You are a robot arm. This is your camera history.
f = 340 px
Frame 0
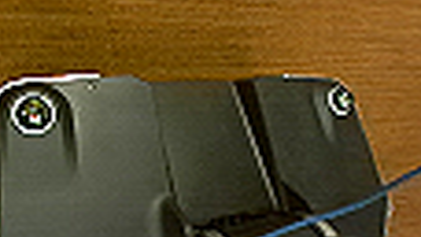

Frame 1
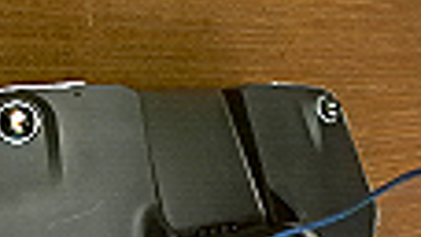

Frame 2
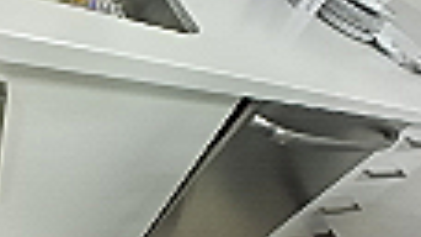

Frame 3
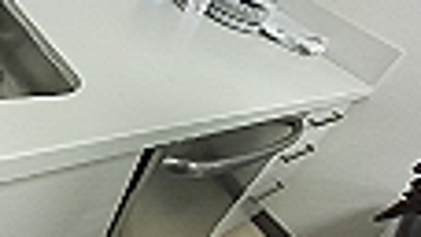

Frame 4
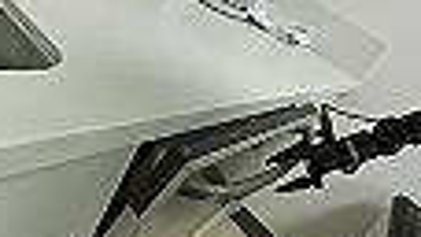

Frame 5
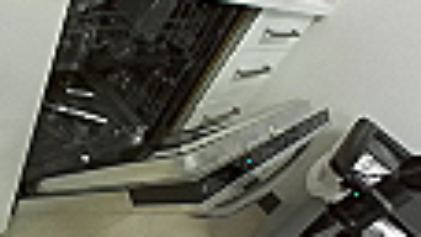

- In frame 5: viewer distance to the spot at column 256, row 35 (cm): 112
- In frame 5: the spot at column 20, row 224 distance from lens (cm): 103
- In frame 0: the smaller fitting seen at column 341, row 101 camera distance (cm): 67
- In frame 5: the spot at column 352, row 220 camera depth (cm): 72
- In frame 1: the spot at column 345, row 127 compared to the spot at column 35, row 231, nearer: spot at column 35, row 231
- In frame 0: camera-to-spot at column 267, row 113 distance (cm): 59
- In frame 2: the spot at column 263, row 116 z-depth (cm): 69
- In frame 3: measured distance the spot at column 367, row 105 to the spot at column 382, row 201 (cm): 40
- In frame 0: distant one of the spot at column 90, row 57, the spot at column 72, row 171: spot at column 90, row 57
